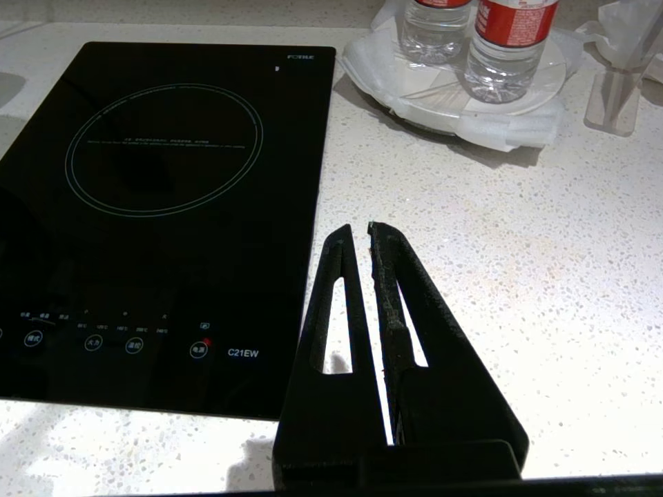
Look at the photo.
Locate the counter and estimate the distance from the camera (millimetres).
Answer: 578,276, 346 millimeters
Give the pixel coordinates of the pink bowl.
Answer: not in this picture
